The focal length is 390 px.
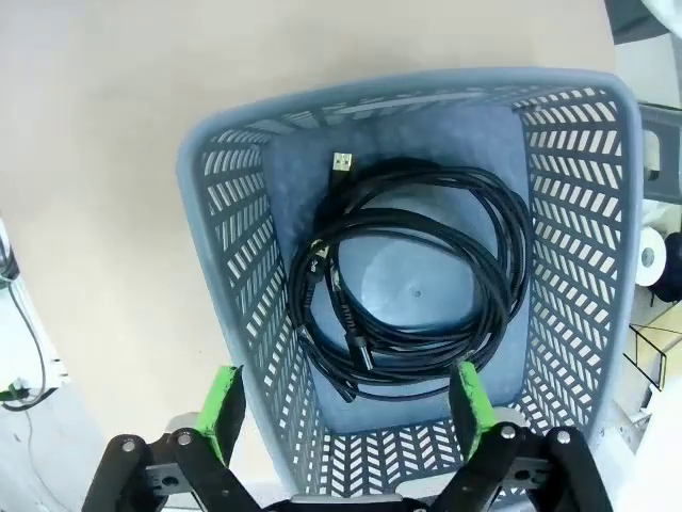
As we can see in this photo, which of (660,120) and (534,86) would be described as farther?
(660,120)

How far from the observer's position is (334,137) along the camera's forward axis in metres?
0.27

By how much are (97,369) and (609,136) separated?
1.539ft

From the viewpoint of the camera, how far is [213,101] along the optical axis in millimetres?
257

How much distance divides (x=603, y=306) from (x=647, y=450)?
49.0 centimetres

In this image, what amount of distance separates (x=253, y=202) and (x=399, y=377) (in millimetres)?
190

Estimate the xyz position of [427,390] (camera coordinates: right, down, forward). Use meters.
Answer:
(0.082, 0.119, 0.342)

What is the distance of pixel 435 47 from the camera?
24.6 centimetres

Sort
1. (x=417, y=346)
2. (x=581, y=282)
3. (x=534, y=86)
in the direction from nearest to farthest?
(x=534, y=86) < (x=581, y=282) < (x=417, y=346)

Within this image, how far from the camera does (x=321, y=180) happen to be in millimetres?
277

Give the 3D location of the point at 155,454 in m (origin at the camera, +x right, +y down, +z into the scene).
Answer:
(-0.049, 0.051, 0.086)

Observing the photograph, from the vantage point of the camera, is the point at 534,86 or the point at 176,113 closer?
the point at 534,86

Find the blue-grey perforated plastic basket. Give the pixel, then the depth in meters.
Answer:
[239, 352], 0.183 meters

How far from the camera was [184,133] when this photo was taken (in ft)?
0.87

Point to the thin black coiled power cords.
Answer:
[415, 283]

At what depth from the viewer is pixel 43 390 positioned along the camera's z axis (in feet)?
1.66

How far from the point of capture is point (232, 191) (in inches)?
7.97

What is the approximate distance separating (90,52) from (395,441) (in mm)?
442

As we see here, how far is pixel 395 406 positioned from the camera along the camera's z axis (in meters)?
0.35
